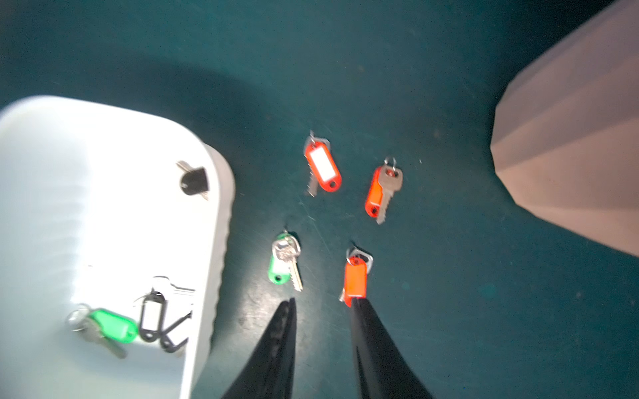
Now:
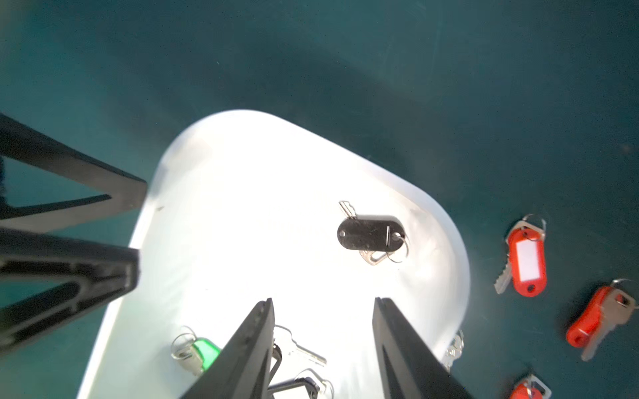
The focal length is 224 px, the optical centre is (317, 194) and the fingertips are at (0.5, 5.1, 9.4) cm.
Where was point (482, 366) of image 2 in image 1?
[322, 256]
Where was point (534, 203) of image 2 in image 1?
[316, 122]
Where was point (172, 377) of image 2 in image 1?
[77, 350]
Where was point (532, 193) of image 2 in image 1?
[312, 115]
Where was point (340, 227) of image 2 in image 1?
[181, 180]
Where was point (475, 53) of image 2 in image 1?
[241, 26]
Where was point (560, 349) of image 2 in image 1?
[368, 223]
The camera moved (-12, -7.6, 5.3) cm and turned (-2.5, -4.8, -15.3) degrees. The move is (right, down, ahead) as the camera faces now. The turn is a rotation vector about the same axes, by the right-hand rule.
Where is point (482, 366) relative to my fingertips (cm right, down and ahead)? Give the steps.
Match in image 1: (322, 256)
Lens distortion: small
With the camera's turn undone = (322, 256) rotated by (2.5, 4.8, 15.3) degrees = (325, 247)
Parallax in x = 325 - 482 = -157 px
Pixels from centre = 325 - 317 = 8 px
Depth = (focal length * move right - pixels from centre * move ahead) / parallax = (224 * (-12) - 8 * 5.3) / (-157) = (-2688 - 42.4) / (-157) = -2730.4 / (-157) = 17.4 cm
Right of the camera: about 12.9 cm
Down from the camera: about 12.5 cm
From the fingertips = (right, down, depth) - fingertips = (12.9, 12.5, 17.4) - (0.5, 5.1, 9.4) = (12.4, 7.4, 8.0) cm
Between the fingers? no
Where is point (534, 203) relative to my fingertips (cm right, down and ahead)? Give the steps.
Match in image 1: (316, 122)
Lens distortion: small
With the camera's turn undone = (316, 122) rotated by (2.5, 4.8, 15.3) degrees = (356, 116)
Parallax in x = 356 - 534 = -178 px
Pixels from centre = 356 - 317 = 39 px
Depth = (focal length * move right - pixels from centre * move ahead) / parallax = (224 * (-12) - 39 * 5.3) / (-178) = (-2688 - 206.7) / (-178) = -2894.7 / (-178) = 16.3 cm
Right of the camera = (x - centre x) * depth / focal length = (534 - 317) * 16.3 / 224 = 15.8 cm
Down from the camera = (y - centre y) * depth / focal length = (203 - 194) * 16.3 / 224 = 0.7 cm
From the fingertips = (right, down, depth) - fingertips = (15.8, 0.7, 16.3) - (0.5, 5.1, 9.4) = (15.3, -4.4, 6.9) cm
Between the fingers? no
